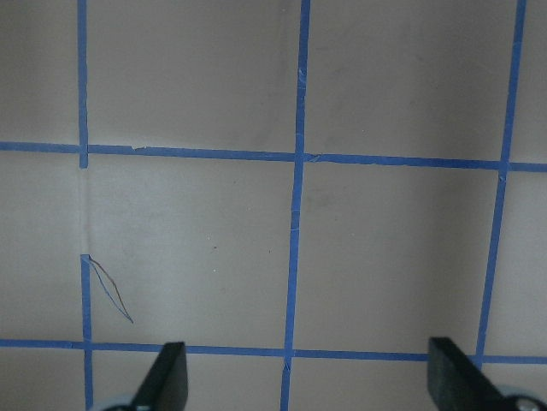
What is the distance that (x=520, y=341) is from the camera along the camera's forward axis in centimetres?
49.1

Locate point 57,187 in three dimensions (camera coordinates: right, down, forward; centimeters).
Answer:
(-25.1, -2.0, 45.7)

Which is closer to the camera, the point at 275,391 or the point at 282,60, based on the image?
the point at 282,60

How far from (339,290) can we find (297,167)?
0.514 ft

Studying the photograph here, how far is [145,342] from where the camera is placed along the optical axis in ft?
1.595

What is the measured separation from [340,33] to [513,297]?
0.374m

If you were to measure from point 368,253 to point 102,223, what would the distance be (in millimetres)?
314

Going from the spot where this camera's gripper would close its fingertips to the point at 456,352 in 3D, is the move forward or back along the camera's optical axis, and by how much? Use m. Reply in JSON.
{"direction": "back", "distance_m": 0.030}

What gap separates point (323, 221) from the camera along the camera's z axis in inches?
18.34

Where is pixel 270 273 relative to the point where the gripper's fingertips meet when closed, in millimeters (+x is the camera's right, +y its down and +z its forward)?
(-17, 23, 315)

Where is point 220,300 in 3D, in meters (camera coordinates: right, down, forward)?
(-0.065, 0.115, 0.479)

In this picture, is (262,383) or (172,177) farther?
(262,383)

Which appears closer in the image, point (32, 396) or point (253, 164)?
point (253, 164)

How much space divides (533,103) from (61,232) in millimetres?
562

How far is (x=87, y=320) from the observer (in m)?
0.481

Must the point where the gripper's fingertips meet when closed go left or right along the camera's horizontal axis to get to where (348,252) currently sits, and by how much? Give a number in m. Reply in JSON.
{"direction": "right", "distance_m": 0.075}

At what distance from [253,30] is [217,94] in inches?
3.12

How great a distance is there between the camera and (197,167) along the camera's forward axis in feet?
1.494

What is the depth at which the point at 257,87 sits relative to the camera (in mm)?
443

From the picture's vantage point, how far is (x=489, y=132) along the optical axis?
0.453 m

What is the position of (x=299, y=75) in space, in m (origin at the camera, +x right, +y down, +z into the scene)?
(0.027, -0.144, 0.441)

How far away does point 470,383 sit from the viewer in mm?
113

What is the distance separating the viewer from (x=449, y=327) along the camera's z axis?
1.598ft

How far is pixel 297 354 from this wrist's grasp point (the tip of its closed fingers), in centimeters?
35.3

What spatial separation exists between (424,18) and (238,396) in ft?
1.619
